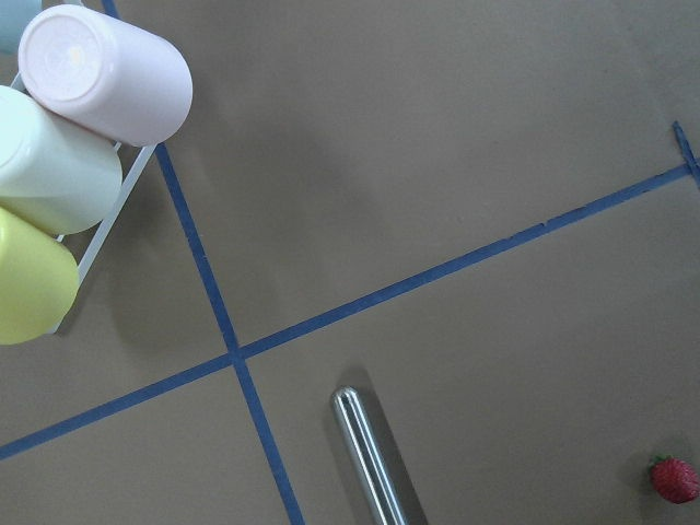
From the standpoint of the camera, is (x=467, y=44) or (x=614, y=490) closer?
(x=614, y=490)

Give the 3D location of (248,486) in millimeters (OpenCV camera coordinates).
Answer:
(-77, 167, 384)

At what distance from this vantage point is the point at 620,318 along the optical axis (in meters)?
0.399

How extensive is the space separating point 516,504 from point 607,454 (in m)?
0.079

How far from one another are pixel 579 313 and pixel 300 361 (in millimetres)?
222

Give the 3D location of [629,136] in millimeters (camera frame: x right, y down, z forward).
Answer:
(230, -107, 419)

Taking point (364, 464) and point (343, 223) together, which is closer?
point (364, 464)

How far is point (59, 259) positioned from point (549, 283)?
13.75 inches

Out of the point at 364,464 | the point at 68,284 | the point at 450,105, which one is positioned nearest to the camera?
the point at 68,284

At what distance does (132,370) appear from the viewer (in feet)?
1.300

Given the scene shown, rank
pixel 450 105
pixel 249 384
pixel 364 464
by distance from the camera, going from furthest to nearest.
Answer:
pixel 450 105
pixel 249 384
pixel 364 464

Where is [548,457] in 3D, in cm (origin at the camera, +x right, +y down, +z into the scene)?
(15.0, 14.6, 38.5)

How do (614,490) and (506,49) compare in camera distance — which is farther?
(506,49)

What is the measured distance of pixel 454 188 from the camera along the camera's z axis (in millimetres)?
414

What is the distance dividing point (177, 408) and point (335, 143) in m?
0.244

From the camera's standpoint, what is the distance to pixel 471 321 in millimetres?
400

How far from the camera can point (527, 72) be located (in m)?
0.427

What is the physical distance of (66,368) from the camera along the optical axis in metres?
0.397

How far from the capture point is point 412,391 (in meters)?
0.393

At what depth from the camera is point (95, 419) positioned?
391 millimetres

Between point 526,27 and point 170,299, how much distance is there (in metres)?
0.373

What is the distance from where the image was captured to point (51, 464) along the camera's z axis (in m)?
0.387

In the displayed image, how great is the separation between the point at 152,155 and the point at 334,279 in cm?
18.2
